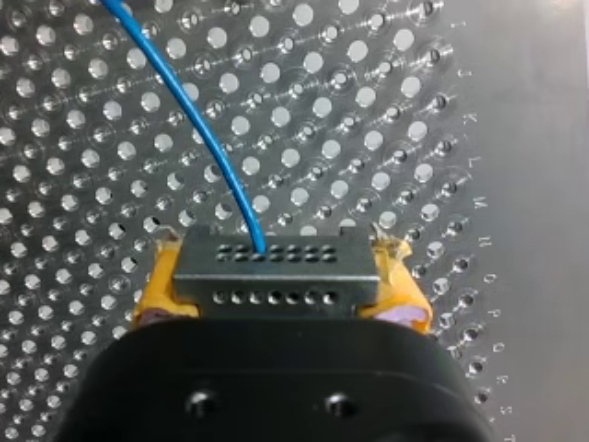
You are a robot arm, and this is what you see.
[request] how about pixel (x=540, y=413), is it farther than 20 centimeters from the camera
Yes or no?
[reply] Yes
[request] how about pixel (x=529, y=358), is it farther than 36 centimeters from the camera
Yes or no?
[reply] No
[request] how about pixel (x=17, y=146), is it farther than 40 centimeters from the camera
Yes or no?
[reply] No
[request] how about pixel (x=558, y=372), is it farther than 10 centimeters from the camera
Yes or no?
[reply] Yes
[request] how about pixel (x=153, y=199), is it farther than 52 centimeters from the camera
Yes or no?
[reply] No
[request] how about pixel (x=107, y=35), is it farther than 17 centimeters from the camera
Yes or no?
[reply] Yes
